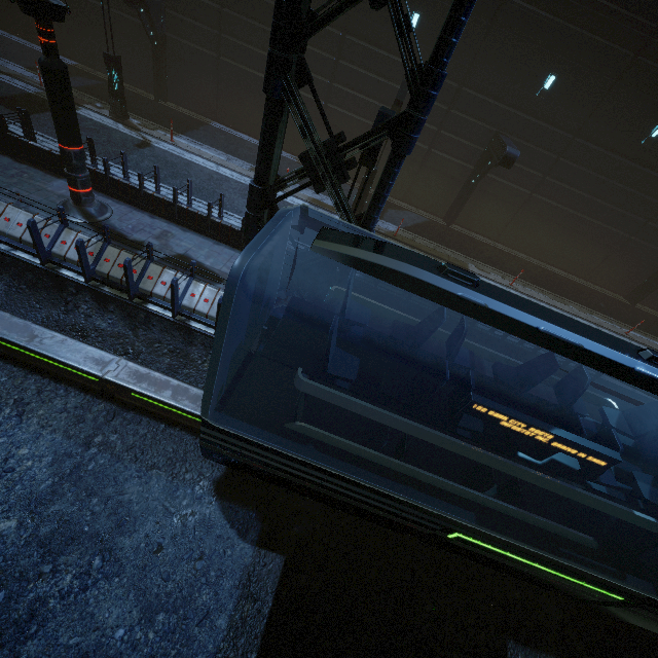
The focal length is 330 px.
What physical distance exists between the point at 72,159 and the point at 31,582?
9.93m

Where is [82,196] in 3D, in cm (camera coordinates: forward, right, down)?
(996, -746, -400)

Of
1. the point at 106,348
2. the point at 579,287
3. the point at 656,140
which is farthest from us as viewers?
the point at 579,287

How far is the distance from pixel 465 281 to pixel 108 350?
28.8 feet

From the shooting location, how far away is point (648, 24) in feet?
42.5

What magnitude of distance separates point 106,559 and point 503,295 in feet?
26.1

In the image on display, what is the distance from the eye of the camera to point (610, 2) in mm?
12977

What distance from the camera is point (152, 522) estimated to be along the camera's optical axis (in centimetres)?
654

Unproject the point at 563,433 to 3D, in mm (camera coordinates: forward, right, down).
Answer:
(3816, 2725, 1211)

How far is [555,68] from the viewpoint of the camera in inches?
571

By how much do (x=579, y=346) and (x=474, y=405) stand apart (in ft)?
4.97

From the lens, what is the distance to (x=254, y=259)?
3.93 metres

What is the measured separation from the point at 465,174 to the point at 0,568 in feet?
71.1

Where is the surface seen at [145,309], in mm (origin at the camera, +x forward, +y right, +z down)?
(8641, -4820, -500)

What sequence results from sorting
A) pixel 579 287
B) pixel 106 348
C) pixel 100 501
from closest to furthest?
pixel 100 501, pixel 106 348, pixel 579 287

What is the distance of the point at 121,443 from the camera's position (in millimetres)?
7324

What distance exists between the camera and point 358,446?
16.4ft

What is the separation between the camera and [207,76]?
703 inches

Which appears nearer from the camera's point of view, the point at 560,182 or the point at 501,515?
the point at 501,515

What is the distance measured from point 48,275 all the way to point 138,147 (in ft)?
28.5

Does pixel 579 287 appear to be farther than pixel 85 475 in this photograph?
Yes

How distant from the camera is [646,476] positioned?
4992mm

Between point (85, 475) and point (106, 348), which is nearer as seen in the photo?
point (85, 475)
